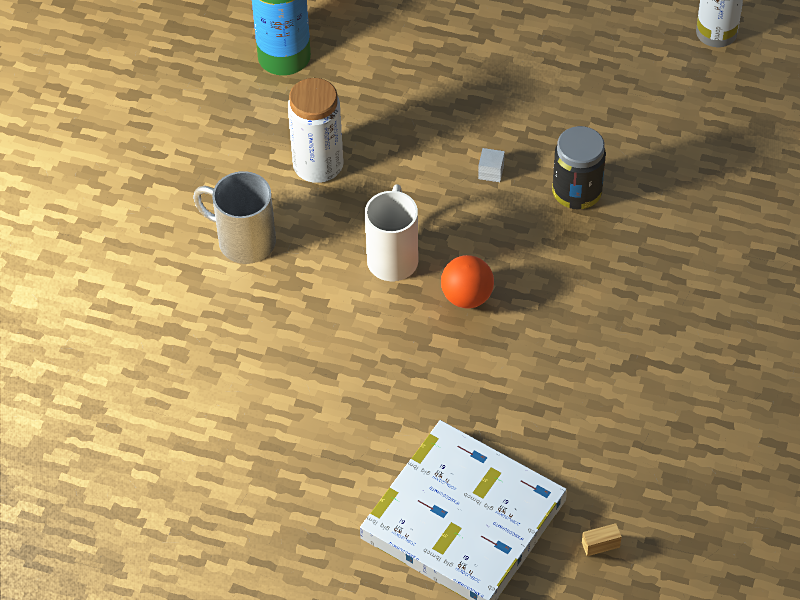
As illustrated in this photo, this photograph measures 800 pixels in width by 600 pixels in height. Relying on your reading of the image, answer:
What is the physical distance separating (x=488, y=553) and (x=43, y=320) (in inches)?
26.87

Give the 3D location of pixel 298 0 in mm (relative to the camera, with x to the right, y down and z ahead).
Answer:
(-139, -410, 3034)

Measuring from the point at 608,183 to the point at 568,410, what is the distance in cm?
37.0

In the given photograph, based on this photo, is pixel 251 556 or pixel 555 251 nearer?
pixel 251 556

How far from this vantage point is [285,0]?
3.018 meters

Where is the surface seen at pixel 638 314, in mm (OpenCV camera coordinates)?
(312, 19, 2903)

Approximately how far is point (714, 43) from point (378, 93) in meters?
0.485

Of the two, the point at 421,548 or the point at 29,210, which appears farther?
the point at 29,210

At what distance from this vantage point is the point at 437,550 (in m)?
2.676

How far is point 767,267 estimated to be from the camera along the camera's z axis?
2.942 m

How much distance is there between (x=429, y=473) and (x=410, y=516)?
0.212ft

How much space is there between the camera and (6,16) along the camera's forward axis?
3.216m

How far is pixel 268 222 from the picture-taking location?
291.5 cm

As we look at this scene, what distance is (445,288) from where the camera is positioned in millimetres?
2878

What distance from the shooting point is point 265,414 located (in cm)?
282.4

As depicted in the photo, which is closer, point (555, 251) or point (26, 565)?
point (26, 565)

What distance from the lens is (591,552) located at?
2697mm
